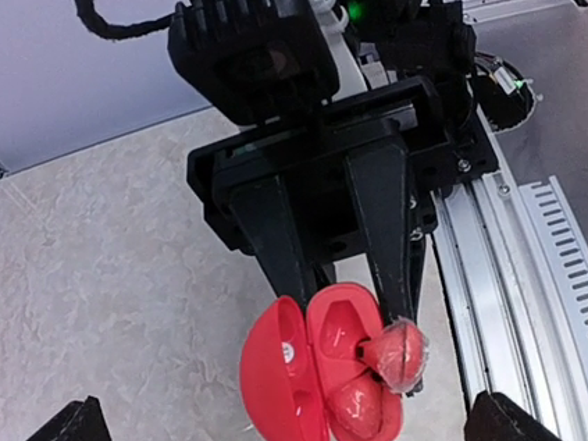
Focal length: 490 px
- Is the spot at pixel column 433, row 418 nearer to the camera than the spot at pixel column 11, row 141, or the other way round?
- The spot at pixel column 433, row 418
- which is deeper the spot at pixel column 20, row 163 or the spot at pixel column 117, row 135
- The spot at pixel column 20, row 163
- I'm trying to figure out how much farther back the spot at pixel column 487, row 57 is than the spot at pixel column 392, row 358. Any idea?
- 16.1 inches
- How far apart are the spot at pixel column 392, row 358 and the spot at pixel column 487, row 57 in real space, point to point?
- 20.0 inches
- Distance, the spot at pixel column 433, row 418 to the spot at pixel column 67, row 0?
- 26.3 inches
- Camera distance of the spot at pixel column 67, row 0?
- 23.3 inches
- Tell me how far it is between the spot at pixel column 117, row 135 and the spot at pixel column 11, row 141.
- 9.9 inches
